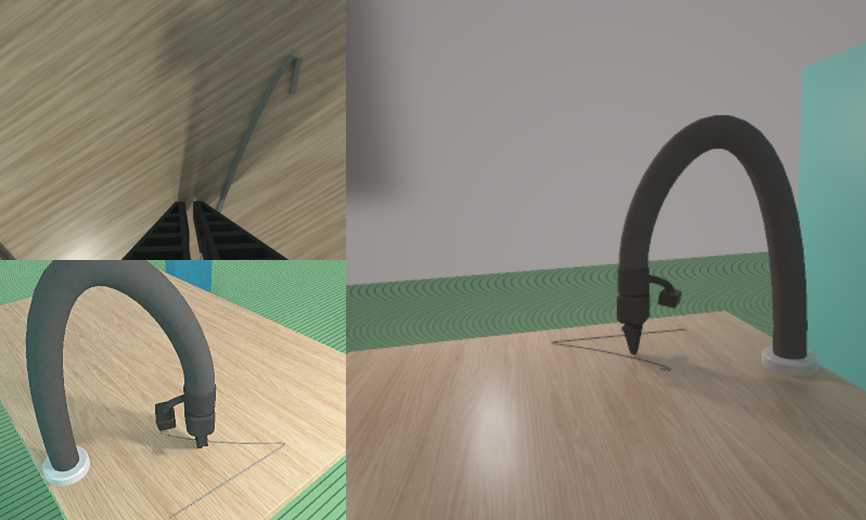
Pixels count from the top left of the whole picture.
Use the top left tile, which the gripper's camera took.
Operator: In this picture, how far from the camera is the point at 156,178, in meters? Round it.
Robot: 0.10 meters
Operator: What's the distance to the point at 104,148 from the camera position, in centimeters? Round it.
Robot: 10 centimeters
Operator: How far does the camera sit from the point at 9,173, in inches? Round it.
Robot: 4 inches
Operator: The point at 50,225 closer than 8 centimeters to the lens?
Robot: no
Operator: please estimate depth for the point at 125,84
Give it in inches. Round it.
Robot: 4 inches
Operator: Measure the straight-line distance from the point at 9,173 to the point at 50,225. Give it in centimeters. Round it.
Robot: 4 centimeters
